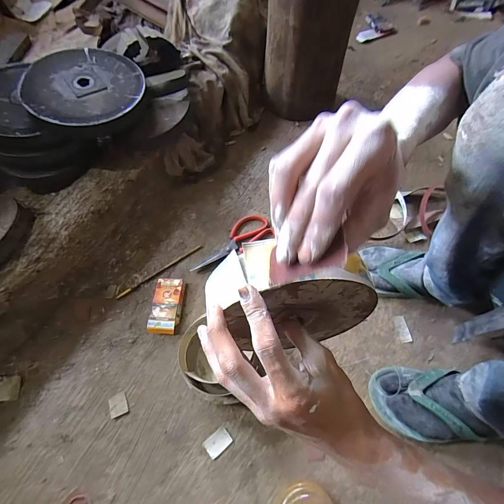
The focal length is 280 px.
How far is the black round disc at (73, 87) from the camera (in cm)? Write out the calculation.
Endpoints: (17, 92), (146, 83)
Physical size ≈ 25.4 cm
Apparent size = √((146 − 17)² + (92 − 83)²) = 129 px
Depth = focal length × physical size ÷ apparent size = 280 × 25.4 ÷ 129 = 55.1 cm
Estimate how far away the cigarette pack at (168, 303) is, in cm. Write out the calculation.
Endpoints: (172, 278), (160, 334)
Physical size ≈ 11.1 cm
Apparent size = √((172 − 160)² + (334 − 278)²) = 57 px
Depth = focal length × physical size ÷ apparent size = 280 × 11.1 ÷ 57 = 54.5 cm
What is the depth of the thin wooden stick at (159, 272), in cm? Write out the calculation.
Endpoints: (116, 299), (202, 246)
Physical size ≈ 21.4 cm
Apparent size = √((202 − 116)² + (299 − 246)²) = 101 px
Depth = focal length × physical size ÷ apparent size = 280 × 21.4 ÷ 101 = 59.3 cm
